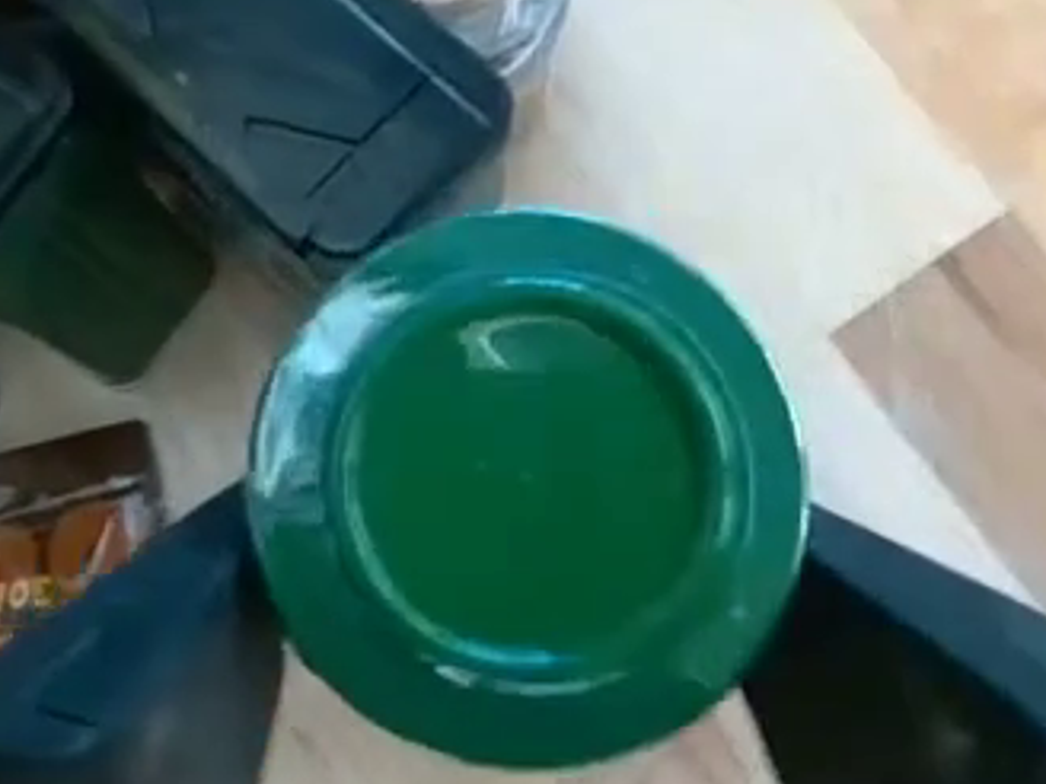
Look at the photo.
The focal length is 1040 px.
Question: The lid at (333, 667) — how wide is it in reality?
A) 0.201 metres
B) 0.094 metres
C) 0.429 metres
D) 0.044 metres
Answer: D

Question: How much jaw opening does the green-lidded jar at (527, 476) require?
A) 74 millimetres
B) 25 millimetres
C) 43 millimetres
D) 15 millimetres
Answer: C

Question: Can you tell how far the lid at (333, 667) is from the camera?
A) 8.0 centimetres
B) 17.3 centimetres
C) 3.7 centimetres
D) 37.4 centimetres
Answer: A

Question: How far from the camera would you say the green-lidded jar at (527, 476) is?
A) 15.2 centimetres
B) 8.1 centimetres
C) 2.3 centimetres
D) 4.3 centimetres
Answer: B

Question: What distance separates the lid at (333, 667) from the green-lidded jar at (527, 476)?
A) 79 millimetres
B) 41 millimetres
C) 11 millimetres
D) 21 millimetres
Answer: D

